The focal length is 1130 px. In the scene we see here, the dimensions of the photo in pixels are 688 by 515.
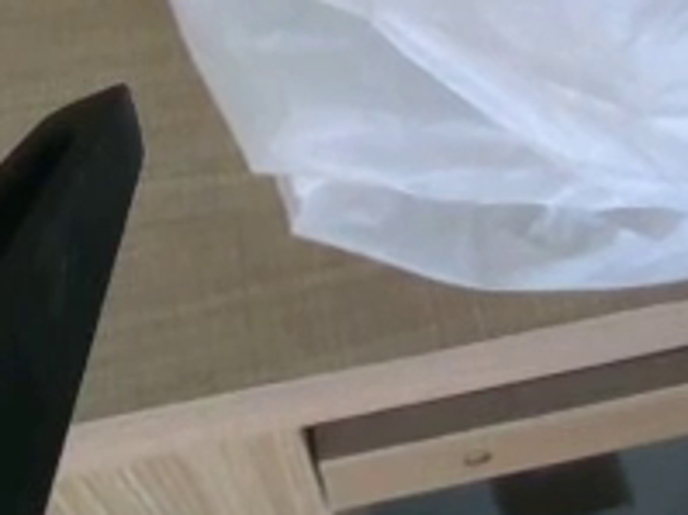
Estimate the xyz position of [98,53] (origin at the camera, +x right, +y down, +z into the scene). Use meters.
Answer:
(-0.076, -0.064, 0.363)

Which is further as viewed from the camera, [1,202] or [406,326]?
[406,326]

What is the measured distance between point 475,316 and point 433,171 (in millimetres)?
57

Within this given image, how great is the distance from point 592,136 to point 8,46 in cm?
20.9

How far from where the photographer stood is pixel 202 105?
13.72 inches

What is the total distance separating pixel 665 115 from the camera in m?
0.23

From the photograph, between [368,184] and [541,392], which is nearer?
[368,184]

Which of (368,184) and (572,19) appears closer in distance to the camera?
(572,19)

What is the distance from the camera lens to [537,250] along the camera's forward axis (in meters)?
0.28

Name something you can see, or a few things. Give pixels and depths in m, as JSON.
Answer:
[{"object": "shopping bag", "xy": [572, 74], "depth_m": 0.225}]

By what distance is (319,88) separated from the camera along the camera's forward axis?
26.1 cm

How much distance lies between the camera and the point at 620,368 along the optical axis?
0.39 m

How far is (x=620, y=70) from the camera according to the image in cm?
22.3

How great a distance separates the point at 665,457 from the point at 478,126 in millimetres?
791

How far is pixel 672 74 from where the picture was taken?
0.22 m

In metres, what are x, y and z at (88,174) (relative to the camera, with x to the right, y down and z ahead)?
(-0.025, -0.008, 0.117)

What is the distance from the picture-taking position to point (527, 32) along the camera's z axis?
0.733 ft
